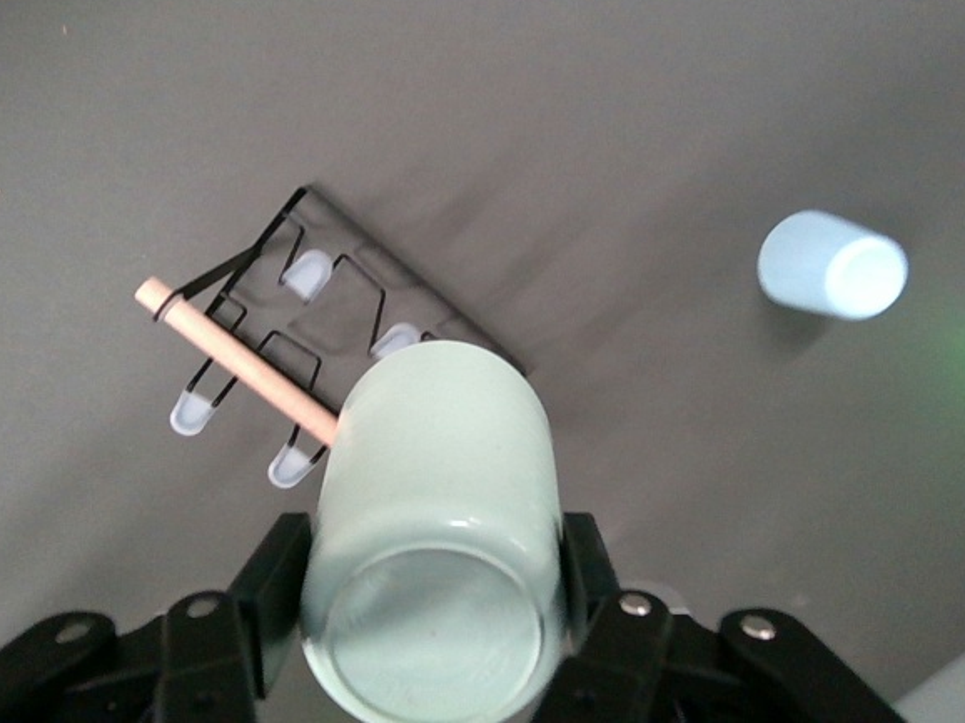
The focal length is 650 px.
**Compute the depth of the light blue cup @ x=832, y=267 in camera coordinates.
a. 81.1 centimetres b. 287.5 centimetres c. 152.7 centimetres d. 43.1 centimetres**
d. 43.1 centimetres

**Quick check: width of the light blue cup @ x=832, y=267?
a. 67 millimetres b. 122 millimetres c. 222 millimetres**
a. 67 millimetres

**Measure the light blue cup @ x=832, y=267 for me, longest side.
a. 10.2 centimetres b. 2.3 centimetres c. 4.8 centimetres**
a. 10.2 centimetres

